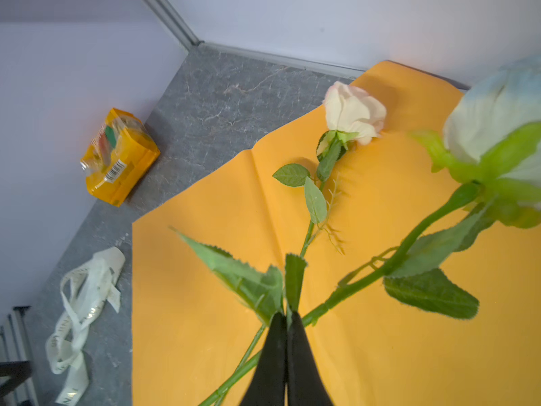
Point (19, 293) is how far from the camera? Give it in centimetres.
57.6 centimeters
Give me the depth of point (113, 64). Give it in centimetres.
50.9 centimeters
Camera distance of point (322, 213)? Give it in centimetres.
27.8 centimeters
